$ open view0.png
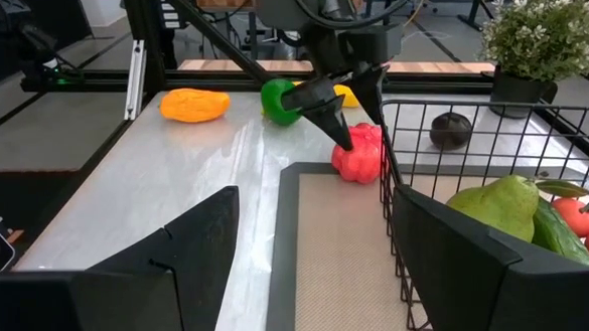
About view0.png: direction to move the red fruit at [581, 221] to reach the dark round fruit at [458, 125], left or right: left
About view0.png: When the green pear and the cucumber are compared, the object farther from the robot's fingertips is the cucumber.
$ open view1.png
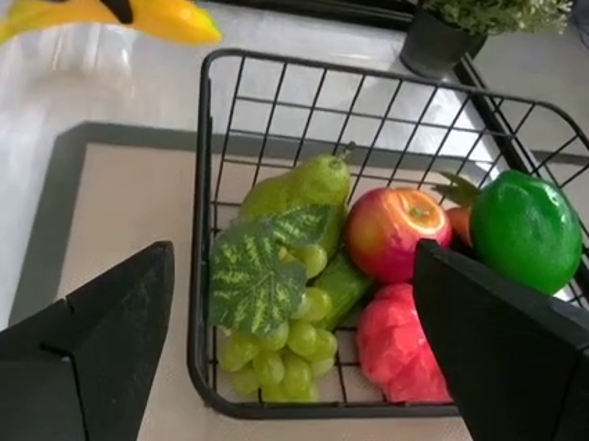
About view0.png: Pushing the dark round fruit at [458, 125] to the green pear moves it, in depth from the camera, closer
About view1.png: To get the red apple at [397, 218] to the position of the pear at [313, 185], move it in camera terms 0.05 m to the left, 0.02 m up and 0.01 m forward.
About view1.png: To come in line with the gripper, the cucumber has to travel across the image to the left.
